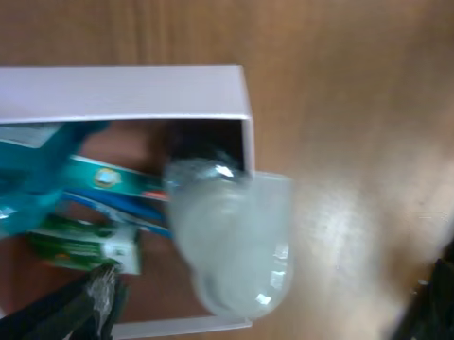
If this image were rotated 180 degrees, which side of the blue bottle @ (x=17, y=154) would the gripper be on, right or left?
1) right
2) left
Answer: 2) left
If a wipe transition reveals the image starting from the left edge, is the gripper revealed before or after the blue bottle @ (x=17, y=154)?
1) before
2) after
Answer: 2) after
